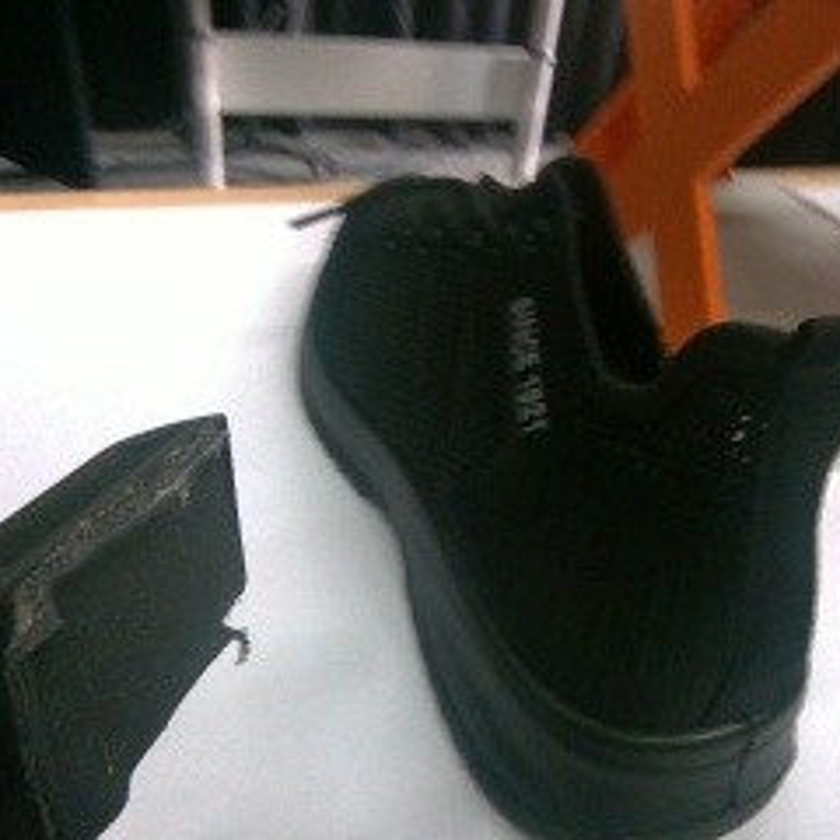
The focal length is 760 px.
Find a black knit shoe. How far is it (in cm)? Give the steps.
Pixel: (589, 474)
Edge pixels: (483, 785), (625, 262)
Apparent size = √((625 - 483)² + (785 - 262)²) = 542 px
Real size ≈ 13.0 cm
Depth = focal length × real size / apparent size = 760 × 13.0 / 542 = 18.2 cm
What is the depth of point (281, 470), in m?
0.25
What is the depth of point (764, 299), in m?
0.39
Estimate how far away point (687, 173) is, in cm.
28.7
